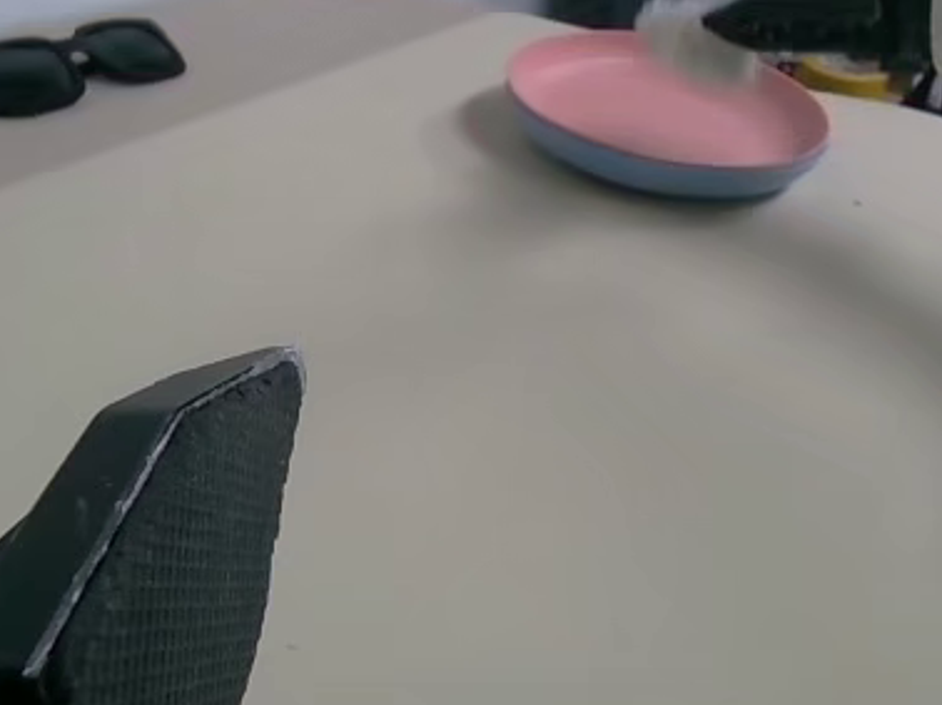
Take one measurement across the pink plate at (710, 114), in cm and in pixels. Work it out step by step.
Physical size ≈ 18.8 cm
Edge pixels: (514, 65), (824, 143)
Apparent size = √((824 - 514)² + (143 - 65)²) = 320 px
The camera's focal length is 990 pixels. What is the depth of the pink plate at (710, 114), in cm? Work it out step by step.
Depth = focal length × physical size / apparent size = 990 × 18.8 / 320 = 58.2 cm
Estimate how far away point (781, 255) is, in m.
0.47
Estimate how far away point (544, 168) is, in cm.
52.7
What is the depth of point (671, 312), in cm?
41.0
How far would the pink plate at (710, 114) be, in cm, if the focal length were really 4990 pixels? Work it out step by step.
Depth = focal length × physical size / apparent size = 4990 × 18.8 / 320 = 293.2 cm
